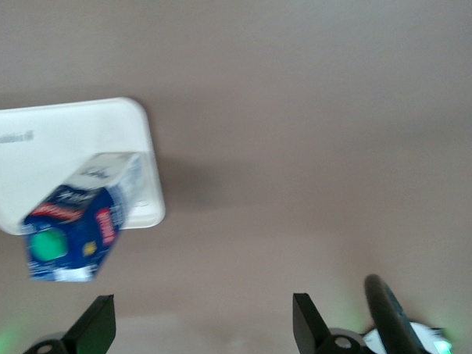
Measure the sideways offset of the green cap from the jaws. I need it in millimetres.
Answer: left: 166 mm
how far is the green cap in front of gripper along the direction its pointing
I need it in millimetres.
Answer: 143 mm
